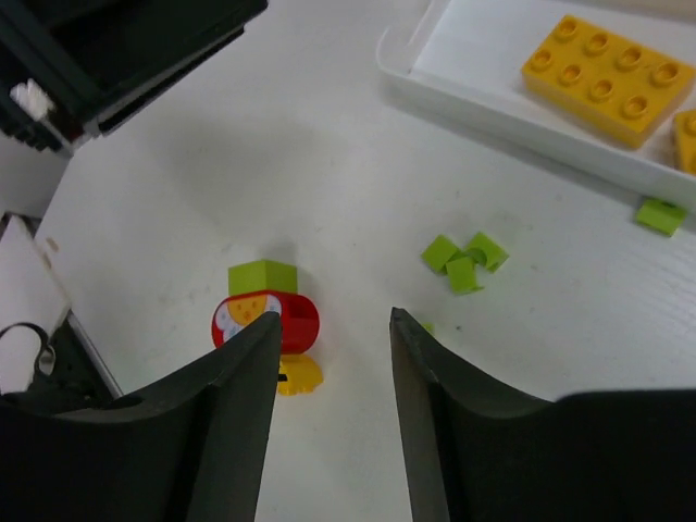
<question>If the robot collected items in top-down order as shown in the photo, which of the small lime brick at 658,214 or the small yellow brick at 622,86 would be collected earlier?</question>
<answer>The small yellow brick</answer>
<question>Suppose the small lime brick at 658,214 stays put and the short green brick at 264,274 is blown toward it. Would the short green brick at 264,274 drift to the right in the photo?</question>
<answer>Yes</answer>
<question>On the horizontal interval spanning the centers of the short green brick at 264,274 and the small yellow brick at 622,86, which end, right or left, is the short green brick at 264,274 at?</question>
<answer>Left</answer>
